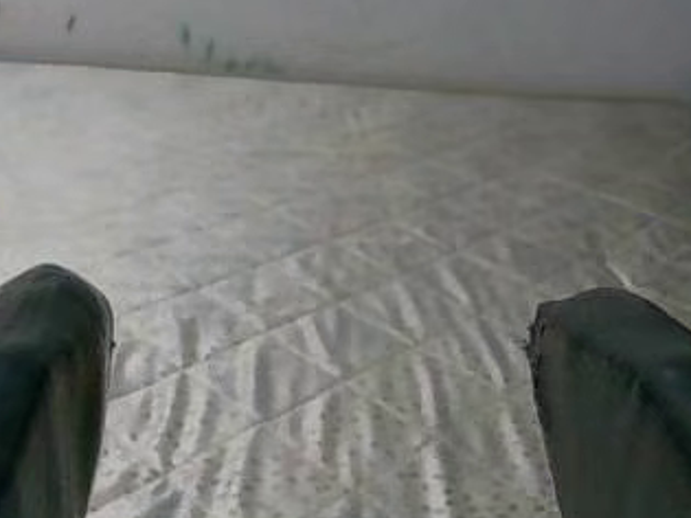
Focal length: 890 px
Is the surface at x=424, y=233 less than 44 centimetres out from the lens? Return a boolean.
false
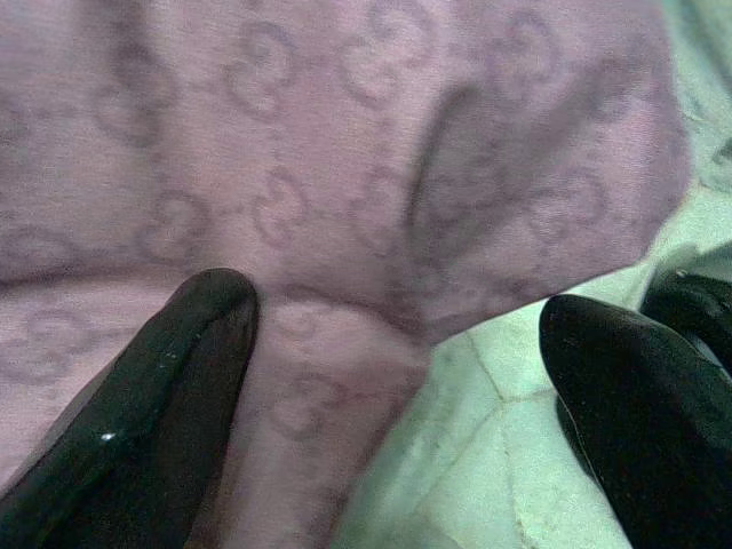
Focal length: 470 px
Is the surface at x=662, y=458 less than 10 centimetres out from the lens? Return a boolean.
true
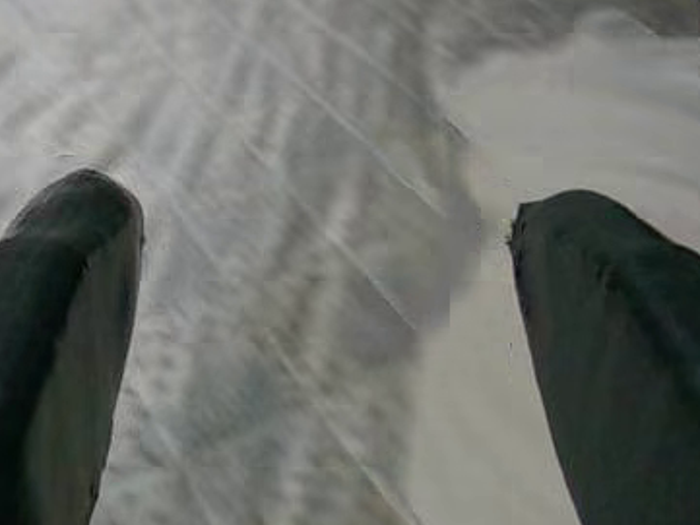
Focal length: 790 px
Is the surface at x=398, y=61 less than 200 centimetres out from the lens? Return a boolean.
true
